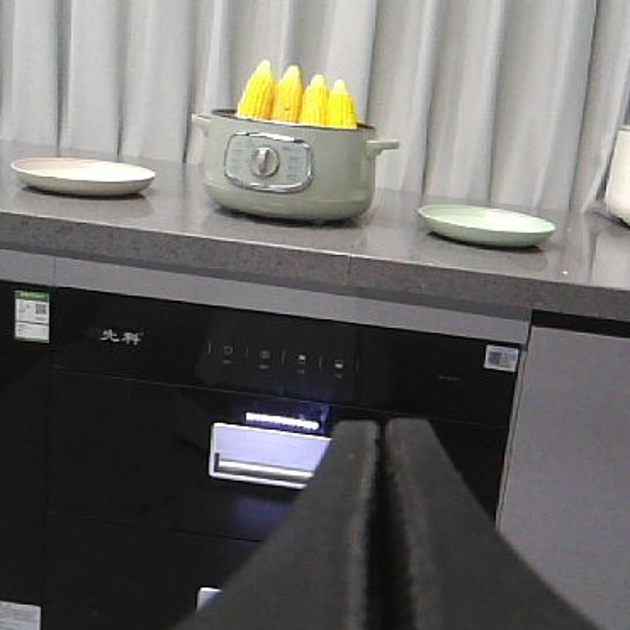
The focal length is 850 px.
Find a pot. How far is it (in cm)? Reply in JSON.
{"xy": [281, 170], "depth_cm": 110.1}
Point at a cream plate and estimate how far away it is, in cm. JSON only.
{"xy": [511, 231], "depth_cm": 112.8}
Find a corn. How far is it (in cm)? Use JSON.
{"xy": [258, 94], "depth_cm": 123.8}
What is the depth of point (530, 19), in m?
1.562
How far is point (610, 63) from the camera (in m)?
1.566
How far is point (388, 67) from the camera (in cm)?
160.2
